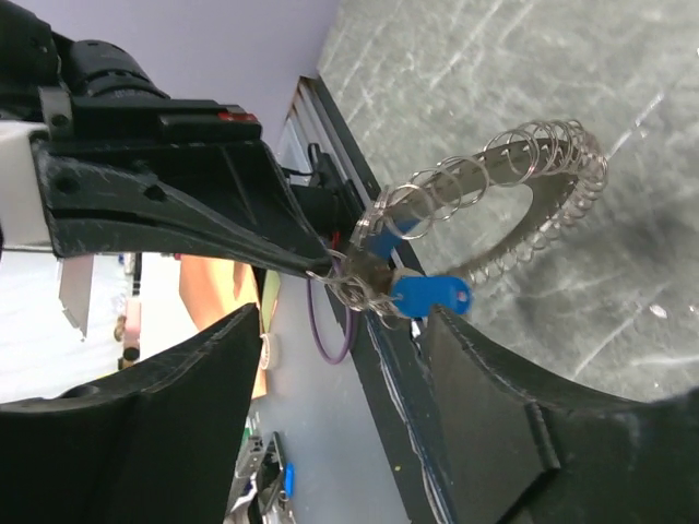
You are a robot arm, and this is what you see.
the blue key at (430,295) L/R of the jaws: right
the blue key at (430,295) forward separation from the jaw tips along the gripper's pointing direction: 1.9 inches
